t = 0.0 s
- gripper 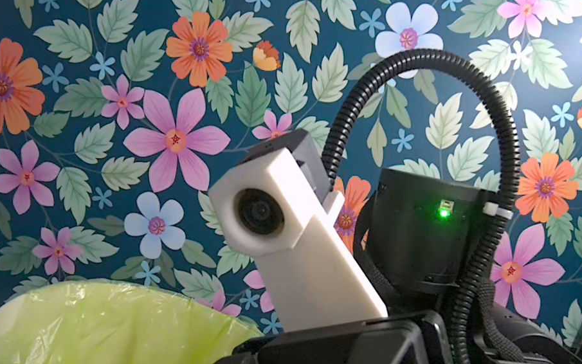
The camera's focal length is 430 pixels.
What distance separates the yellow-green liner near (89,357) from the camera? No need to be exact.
~440 millimeters.
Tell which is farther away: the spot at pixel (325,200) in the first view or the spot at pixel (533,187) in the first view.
The spot at pixel (533,187) in the first view.
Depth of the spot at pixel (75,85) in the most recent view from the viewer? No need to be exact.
~620 millimeters.
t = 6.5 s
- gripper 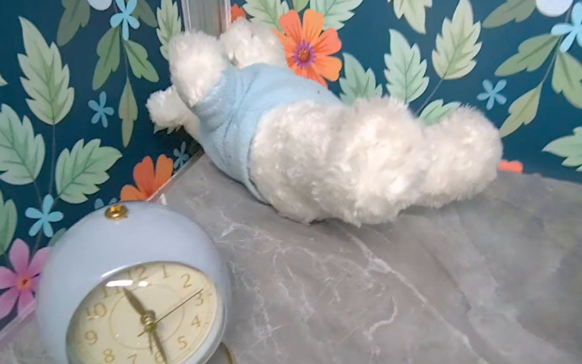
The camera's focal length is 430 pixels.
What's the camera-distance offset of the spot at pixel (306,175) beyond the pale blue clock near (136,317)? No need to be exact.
~82 millimeters.
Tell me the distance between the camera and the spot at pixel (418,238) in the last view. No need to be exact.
~344 millimeters.
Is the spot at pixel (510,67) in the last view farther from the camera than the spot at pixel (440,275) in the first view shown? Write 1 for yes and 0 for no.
1
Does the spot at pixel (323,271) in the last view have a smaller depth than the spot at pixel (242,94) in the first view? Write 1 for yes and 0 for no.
1
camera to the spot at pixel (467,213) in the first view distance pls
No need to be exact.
~221 millimeters.
